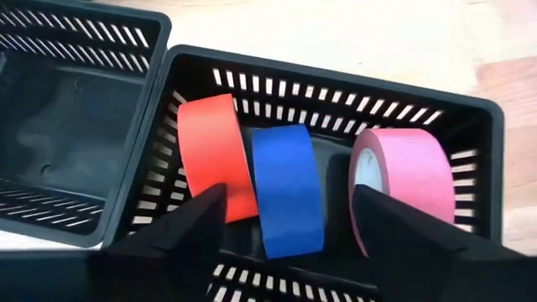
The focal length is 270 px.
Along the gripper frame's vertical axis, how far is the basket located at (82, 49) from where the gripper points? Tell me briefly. You'd move 5.6 cm up.
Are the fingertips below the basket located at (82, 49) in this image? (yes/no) Yes.
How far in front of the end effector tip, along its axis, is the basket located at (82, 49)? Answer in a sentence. The remaining forward travel before the fingers are even with the basket located at (82, 49) is 8.4 cm.
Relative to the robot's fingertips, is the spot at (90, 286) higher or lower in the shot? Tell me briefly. The spot at (90, 286) is lower in the shot.
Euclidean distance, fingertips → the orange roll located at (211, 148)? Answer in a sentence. The orange roll located at (211, 148) sits 3.8 cm from the gripper's fingertips.
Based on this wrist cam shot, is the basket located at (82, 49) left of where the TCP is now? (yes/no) yes
